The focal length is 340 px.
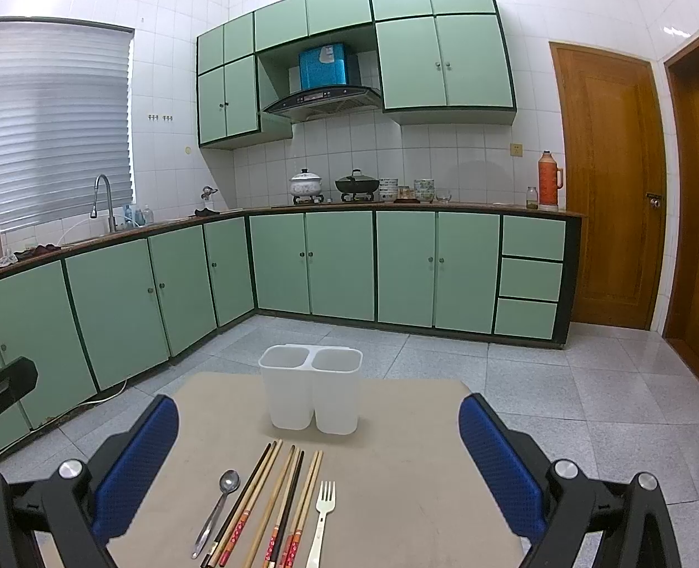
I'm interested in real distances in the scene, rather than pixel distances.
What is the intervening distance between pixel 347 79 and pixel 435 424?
7.434 feet

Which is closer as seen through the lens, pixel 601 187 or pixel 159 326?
pixel 159 326

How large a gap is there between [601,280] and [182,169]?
3.241m

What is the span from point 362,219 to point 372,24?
4.297 feet

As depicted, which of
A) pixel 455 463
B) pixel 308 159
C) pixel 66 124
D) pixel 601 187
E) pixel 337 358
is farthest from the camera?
pixel 308 159

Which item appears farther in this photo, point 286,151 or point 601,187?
point 286,151

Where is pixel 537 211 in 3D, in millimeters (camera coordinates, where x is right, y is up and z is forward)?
(1007, 393, 1591)

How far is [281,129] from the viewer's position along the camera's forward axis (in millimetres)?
2422

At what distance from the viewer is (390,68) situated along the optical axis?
175.2 cm

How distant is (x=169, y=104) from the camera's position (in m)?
2.088

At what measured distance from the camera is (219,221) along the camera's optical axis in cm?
206.2

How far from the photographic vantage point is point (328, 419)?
0.493m

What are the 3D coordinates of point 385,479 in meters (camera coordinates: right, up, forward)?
(0.053, -0.262, 0.403)

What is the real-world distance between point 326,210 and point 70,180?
1646 millimetres

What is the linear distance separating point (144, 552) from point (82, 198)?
210.2cm

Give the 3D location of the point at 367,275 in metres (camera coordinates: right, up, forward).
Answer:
(0.112, 0.055, 2.083)

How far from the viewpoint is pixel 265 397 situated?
603 mm

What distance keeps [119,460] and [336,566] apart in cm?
32.7

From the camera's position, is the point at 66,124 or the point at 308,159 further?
the point at 308,159

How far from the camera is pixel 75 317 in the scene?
46.39 inches

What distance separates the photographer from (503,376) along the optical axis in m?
1.533

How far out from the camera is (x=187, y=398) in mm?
587

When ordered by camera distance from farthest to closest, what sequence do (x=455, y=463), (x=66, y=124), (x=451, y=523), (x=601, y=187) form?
1. (x=601, y=187)
2. (x=66, y=124)
3. (x=455, y=463)
4. (x=451, y=523)
